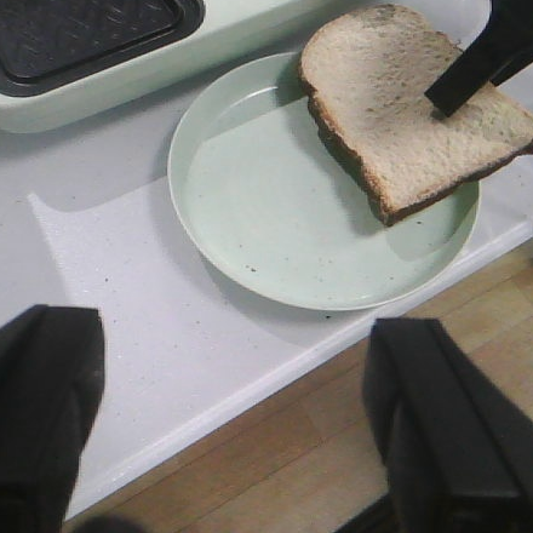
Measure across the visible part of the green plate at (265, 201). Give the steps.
Actual span ≈ 17.5 cm
Opposite edges: (187, 111), (425, 282)
Apparent span = √((425 - 187)² + (282 - 111)²) = 293 px
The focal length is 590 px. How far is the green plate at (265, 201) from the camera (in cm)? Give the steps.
Distance = focal length × actual span / apparent span = 590 × 17.5 / 293 = 35.2 cm
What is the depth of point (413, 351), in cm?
9.7
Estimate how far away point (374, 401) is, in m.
0.104
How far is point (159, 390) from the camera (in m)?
0.311
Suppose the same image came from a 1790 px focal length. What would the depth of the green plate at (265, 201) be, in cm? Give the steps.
Distance = focal length × actual span / apparent span = 1790 × 17.5 / 293 = 106.9 cm
